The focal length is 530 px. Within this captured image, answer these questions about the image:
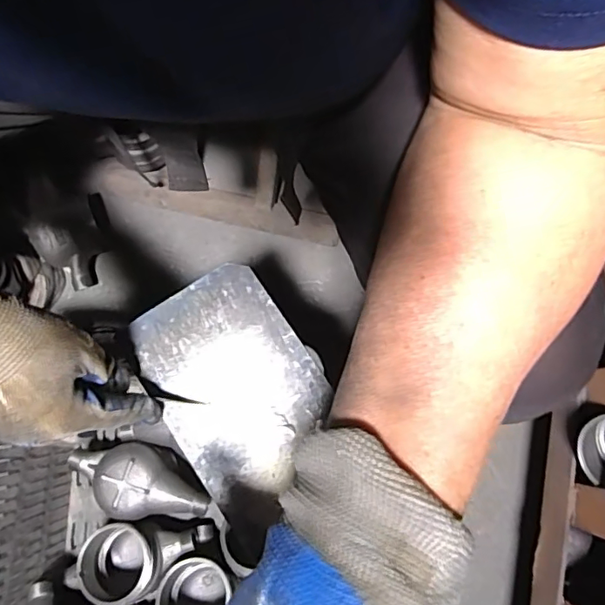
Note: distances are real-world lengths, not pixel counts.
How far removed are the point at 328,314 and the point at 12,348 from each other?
446mm

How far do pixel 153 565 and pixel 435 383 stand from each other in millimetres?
478

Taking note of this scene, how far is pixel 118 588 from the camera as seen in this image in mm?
585

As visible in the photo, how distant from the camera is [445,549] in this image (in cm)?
16.8

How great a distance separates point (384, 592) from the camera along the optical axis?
0.163m

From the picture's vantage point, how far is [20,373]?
292 mm

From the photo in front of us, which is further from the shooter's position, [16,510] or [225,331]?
[16,510]

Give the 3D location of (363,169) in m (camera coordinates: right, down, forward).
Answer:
(0.034, -0.074, 0.297)

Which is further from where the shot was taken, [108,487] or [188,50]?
[108,487]

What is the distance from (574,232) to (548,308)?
3.0 cm

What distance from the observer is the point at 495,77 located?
0.196m

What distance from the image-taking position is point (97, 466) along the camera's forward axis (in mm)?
589

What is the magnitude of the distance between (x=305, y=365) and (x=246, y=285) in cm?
7.9

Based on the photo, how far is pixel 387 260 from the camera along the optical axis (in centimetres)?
22.1

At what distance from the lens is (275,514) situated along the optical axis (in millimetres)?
389

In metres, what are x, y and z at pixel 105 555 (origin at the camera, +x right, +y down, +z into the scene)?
(-0.220, 0.283, 0.594)

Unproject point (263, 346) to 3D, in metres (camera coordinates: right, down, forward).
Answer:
(-0.031, 0.035, 0.415)

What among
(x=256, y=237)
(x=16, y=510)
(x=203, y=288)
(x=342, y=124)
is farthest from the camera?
(x=256, y=237)

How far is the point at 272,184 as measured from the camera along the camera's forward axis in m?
0.662

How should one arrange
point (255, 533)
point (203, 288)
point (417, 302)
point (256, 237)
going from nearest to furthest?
1. point (417, 302)
2. point (255, 533)
3. point (203, 288)
4. point (256, 237)

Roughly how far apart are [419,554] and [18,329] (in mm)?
238

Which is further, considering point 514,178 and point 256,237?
point 256,237

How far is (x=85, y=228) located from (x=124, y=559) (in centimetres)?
39.9
